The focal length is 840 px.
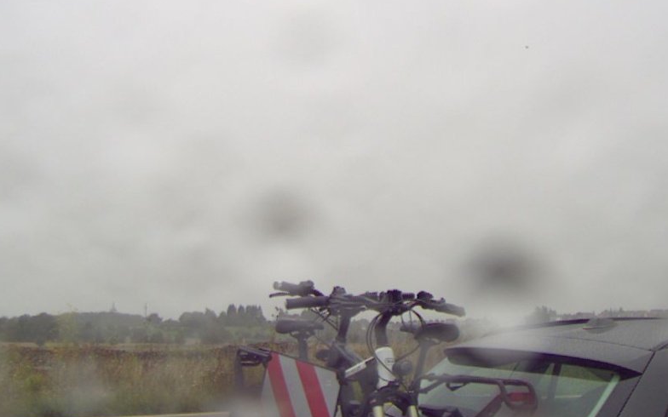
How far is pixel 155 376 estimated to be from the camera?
93.4 inches

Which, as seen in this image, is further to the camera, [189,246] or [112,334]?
[112,334]

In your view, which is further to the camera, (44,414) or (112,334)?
(44,414)

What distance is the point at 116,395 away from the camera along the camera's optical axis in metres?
2.28

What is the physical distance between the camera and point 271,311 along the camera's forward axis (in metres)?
21.1

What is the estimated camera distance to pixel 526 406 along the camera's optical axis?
3383 millimetres

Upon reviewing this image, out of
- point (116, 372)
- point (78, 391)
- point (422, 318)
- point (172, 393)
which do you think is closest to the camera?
point (116, 372)

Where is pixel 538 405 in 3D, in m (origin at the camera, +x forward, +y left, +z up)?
(3.52, -0.87, -0.81)

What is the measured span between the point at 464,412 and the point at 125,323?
3.49 feet

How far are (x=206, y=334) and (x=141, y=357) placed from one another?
0.25 meters

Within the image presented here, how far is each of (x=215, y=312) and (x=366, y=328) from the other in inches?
37.8

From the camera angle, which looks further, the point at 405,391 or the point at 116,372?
the point at 405,391

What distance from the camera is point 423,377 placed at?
259cm

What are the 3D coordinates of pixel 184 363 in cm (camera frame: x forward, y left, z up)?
(231, 42, -42)

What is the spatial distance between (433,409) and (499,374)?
12.8 inches

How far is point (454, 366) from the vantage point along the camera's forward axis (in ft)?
8.81

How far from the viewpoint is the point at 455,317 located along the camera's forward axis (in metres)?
3.32

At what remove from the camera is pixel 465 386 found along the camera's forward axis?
260 centimetres

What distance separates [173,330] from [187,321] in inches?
2.9

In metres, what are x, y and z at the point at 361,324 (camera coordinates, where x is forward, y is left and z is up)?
(3.47, -0.12, -0.47)

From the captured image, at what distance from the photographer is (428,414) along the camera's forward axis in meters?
2.59

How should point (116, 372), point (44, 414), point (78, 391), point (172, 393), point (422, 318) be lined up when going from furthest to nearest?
point (44, 414), point (422, 318), point (78, 391), point (172, 393), point (116, 372)

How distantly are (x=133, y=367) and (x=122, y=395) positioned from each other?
0.17m
